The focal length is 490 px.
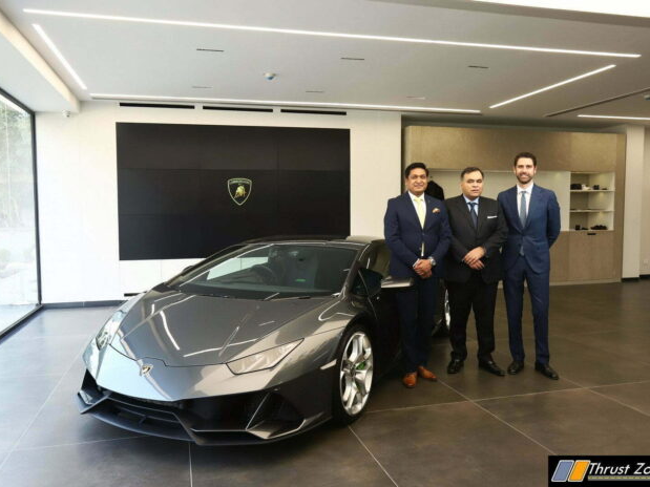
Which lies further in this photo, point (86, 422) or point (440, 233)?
point (440, 233)

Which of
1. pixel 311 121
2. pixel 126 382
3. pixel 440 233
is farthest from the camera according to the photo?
pixel 311 121

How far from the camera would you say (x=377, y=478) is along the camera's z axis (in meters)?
2.25

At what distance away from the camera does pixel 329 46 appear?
4648 millimetres

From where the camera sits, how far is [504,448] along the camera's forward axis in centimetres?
255

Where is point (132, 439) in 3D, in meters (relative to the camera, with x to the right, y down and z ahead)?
(-1.03, 1.04, 2.58)

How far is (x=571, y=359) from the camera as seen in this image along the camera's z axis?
420 centimetres

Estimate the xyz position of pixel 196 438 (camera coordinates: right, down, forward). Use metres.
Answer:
(-0.56, 0.85, 2.13)

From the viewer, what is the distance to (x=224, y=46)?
459cm

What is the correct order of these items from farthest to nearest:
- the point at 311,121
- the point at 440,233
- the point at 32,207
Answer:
the point at 311,121
the point at 32,207
the point at 440,233

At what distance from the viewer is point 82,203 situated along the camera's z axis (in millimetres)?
6721

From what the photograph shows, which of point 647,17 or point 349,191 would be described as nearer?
point 647,17

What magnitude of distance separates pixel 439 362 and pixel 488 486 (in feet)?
6.32

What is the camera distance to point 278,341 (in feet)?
7.89

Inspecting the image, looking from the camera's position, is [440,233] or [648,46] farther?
[648,46]

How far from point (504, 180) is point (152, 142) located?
20.3 feet

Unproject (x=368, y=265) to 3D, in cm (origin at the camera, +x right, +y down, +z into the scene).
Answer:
(29, 15, 335)

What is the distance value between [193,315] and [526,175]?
2.57 meters

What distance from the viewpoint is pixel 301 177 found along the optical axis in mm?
7547

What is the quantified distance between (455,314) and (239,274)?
171 centimetres

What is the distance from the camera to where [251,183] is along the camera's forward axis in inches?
288

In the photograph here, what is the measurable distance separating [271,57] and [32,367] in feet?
11.8

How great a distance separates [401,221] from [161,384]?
200 cm
